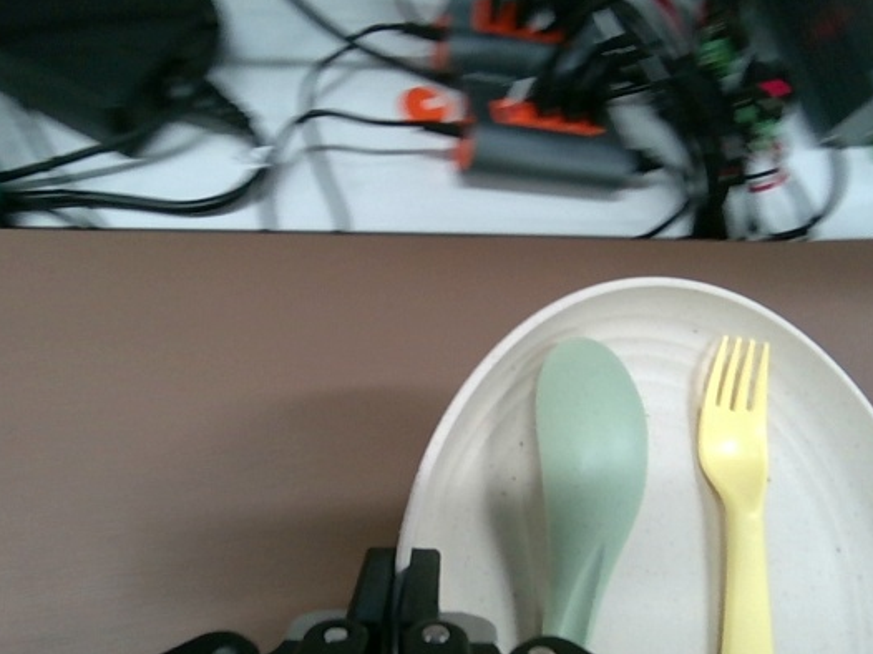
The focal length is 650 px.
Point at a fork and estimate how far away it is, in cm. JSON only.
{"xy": [739, 512], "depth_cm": 18.8}
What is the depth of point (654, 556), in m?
0.183
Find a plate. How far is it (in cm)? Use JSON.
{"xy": [852, 512], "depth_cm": 19.7}
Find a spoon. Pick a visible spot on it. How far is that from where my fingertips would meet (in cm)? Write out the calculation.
Where the fingertips would meet: at (401, 612), depth ≈ 16.4 cm
Spoon: at (590, 462), depth ≈ 17.2 cm
Ahead = object depth − fingertip depth = 17.2 − 16.4 = 0.8 cm
Right of the fingertips ≈ 5.0 cm
Down from the fingertips ≈ -3.7 cm
Distance = √(ahead² + right² + down²) = √(0.8² + 5.0² + (-3.7)²) = 6.3 cm
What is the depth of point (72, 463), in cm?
24.4
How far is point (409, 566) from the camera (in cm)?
15.1
